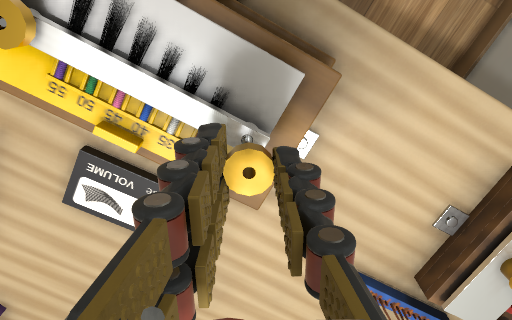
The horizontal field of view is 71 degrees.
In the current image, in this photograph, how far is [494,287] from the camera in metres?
0.28

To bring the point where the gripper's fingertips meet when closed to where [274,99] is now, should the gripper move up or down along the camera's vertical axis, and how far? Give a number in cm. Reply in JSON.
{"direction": "up", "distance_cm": 4.7}

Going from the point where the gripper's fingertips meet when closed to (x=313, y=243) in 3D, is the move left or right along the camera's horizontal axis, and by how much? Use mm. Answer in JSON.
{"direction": "right", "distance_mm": 20}

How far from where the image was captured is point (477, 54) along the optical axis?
37.66 inches

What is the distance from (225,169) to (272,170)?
0.077 feet

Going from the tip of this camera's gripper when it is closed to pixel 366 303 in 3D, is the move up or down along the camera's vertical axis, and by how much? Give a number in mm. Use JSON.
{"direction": "down", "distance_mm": 24}

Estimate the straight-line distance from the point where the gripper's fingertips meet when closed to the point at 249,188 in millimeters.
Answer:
13

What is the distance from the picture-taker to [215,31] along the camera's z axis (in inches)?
8.13

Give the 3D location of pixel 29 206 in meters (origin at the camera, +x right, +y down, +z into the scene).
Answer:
(-0.193, 0.040, 0.304)

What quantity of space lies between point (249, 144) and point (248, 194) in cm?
2.6

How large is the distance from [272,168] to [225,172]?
23mm

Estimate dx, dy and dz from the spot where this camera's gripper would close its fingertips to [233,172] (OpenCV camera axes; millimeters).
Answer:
(-8, -3, 9)

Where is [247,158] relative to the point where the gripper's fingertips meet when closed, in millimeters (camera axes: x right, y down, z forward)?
(-1, -10, 6)

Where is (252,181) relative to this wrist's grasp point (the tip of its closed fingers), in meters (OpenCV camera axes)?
(0.001, 0.002, 0.011)

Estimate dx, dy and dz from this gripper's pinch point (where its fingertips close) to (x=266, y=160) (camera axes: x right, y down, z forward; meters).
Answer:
(0.008, -0.009, 0.006)

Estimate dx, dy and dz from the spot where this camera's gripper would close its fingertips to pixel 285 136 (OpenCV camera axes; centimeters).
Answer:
(2.2, -2.5, 6.6)

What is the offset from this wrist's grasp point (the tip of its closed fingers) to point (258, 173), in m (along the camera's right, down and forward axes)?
(0.004, -0.003, 0.009)

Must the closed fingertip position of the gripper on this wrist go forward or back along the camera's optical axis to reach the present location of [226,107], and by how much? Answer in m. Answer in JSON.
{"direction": "forward", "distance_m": 0.055}

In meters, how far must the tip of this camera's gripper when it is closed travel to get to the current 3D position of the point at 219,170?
0.02

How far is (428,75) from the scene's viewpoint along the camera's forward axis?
0.26m
